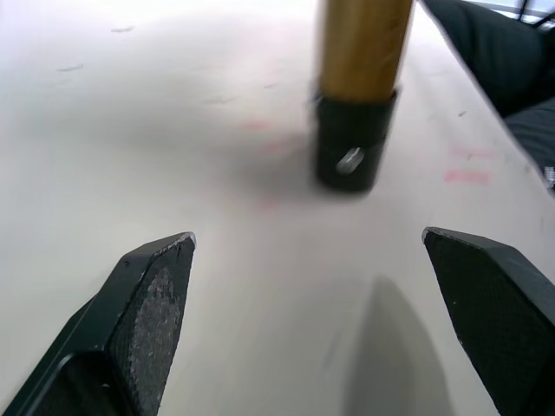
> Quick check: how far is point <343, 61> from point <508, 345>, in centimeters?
9.8 cm
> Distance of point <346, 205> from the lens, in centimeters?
14.4 cm
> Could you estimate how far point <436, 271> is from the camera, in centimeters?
9.5 cm
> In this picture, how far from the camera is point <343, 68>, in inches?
4.8 in
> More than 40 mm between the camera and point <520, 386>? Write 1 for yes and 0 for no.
1
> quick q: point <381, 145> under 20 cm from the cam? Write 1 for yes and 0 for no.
1
